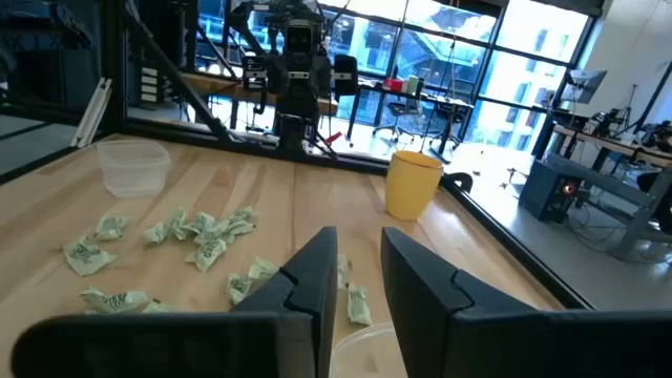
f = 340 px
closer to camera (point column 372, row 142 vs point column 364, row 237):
point column 364, row 237
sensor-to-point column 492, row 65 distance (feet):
14.5
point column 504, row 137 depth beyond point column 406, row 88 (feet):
2.1
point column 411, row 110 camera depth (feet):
14.2
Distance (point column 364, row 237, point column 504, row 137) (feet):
15.8
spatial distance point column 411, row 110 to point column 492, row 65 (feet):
4.1
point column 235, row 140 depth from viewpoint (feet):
2.4
